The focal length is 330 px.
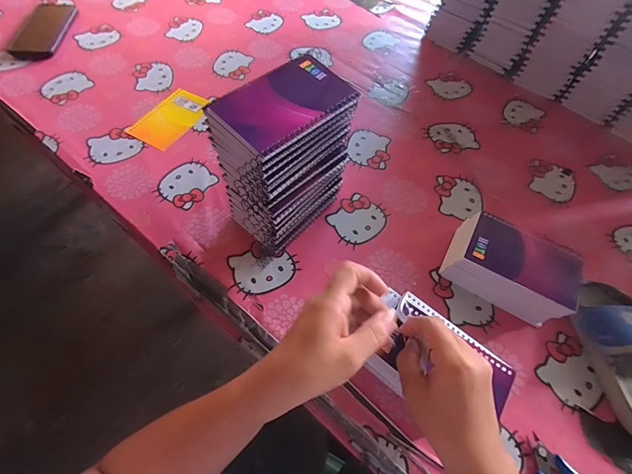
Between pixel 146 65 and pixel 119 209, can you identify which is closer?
pixel 119 209

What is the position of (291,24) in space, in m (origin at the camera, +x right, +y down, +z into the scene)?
(-0.054, -0.463, 0.726)

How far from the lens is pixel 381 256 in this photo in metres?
0.458

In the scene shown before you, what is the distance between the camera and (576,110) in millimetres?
629

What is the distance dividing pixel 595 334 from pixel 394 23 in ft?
2.360

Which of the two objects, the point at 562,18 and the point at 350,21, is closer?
the point at 562,18

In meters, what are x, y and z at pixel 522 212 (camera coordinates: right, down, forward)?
(0.317, -0.037, 0.511)

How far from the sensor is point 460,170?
0.544 metres

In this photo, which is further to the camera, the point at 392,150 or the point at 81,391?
the point at 81,391

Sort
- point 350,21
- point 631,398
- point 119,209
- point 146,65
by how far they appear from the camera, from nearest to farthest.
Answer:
point 631,398
point 119,209
point 146,65
point 350,21

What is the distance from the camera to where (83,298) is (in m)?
1.259

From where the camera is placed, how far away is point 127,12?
2.335ft

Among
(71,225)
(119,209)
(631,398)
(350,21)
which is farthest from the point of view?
(71,225)

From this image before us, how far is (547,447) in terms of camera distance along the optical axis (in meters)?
0.353

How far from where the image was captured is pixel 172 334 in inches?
49.66

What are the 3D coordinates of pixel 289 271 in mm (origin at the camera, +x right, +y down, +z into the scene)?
(-35, 45, 438)

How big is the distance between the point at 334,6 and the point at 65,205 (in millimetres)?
1372

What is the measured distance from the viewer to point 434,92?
636 millimetres

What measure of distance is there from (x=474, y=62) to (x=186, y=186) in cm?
62.4

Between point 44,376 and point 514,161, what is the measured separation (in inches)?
59.52

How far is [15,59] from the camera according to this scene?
2.016 ft

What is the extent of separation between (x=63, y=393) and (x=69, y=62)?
3.571 feet

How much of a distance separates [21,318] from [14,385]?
0.219m
